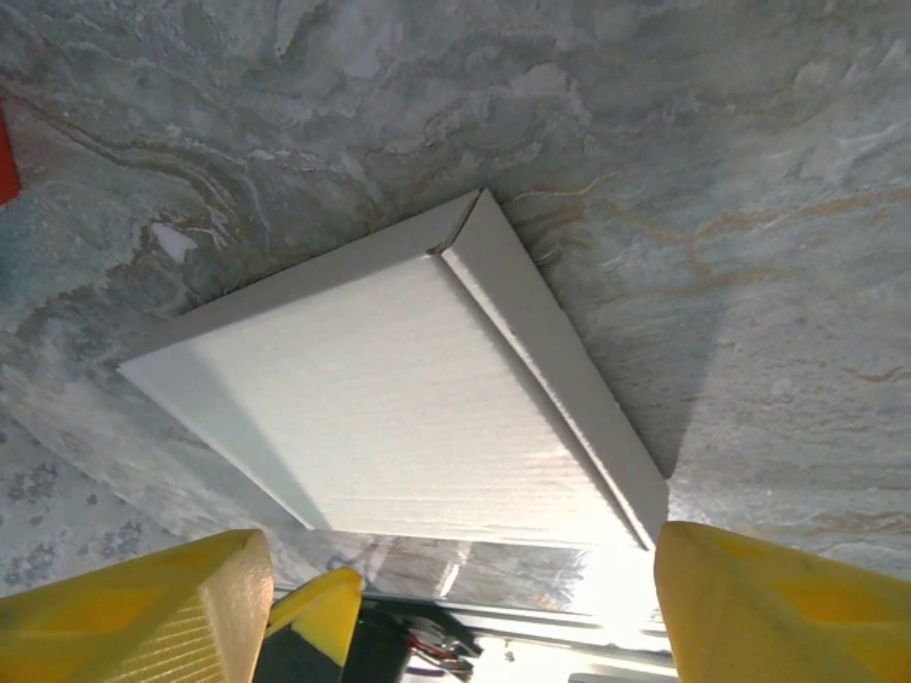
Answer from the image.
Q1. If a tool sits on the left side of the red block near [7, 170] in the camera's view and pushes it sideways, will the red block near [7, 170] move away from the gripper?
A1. no

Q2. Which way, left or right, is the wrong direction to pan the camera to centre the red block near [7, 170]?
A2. right

